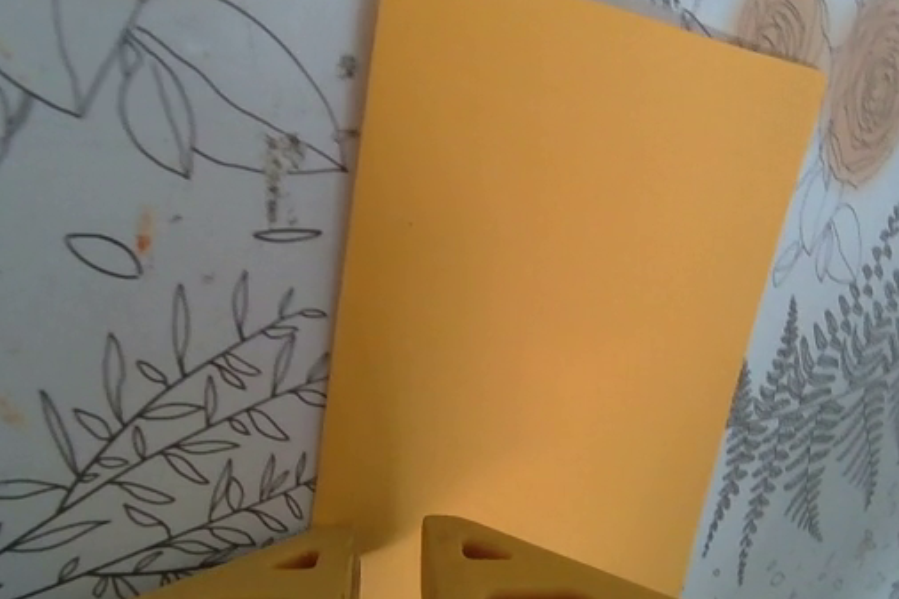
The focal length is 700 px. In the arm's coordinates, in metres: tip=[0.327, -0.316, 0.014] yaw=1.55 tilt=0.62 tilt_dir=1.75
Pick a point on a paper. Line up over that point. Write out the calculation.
Paper: pixel (580, 164)
Going straight down, the gripper lands at: (376, 540)
Offset right in the picture: about 0.035 m
Offset up in the picture: about 0.049 m
Picture right, in the arm's axes = (cos(yaw), sin(yaw)) = (cos(1.55), sin(1.55)) = (0.021, 1.000)
Picture up, in the arm's axes = (-sin(yaw), cos(yaw)) = (-1.000, 0.021)
Move = offset right * picture right + offset up * picture up = 0.035 * (0.021, 1.000) + 0.049 * (-1.000, 0.021) = (-0.048, 0.036) m
Goal = tip + move = (0.327, -0.316) + (-0.048, 0.036) = (0.279, -0.280) m
Length of the move = sqrt((-0.048)^2 + 0.036^2) = 0.060 m
Lined up to begin with (within 0.02 m)? 0.060 >= 0.02, so no
